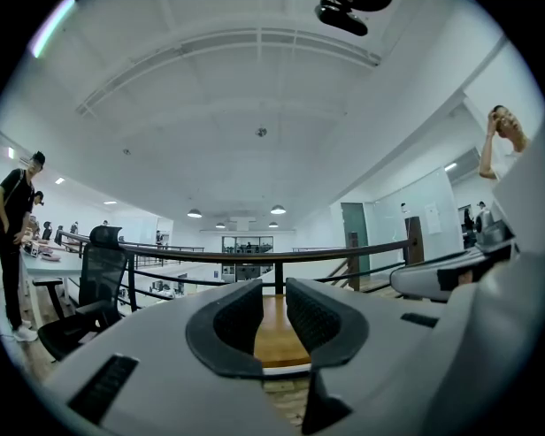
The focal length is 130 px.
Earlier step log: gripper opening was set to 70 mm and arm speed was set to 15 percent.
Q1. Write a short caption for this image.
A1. A wide-angle gripper view of a bright workspace with a railing and people around.

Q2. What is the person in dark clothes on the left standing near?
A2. The person is standing beside a black office chair and a table with things on it.

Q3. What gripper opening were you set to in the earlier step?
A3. 70 mm

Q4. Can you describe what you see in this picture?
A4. A fisheye view shows a bright, white-ceilinged indoor space with dark gripper jaws in front, a railing across the middle, a black office chair and a person in dark clothes on the left, and another person at the right edge with a hand raised to their head.

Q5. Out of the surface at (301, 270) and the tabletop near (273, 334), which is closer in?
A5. The tabletop near (273, 334)

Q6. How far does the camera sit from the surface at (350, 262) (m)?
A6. 2.20 metres

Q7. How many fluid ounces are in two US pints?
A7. Two US pints contain 32 US fluid ounces.

